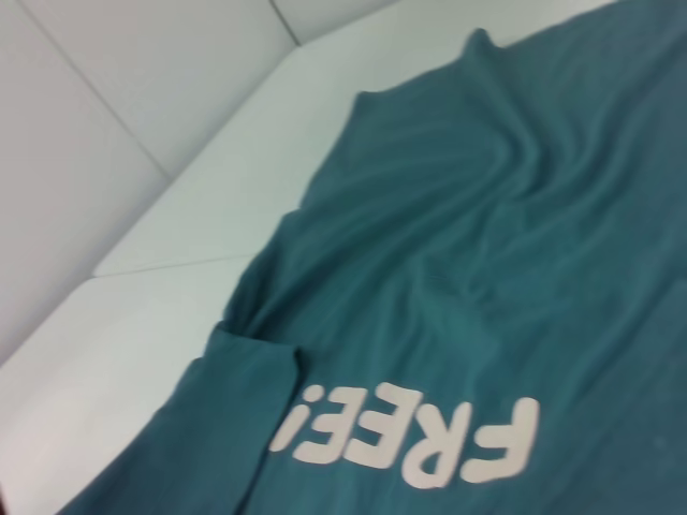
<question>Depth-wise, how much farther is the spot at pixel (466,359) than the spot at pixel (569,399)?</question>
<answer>5.9 cm.</answer>
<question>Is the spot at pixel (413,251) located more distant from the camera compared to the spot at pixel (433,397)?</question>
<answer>Yes.</answer>
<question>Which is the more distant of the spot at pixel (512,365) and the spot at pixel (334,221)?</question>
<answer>The spot at pixel (334,221).</answer>
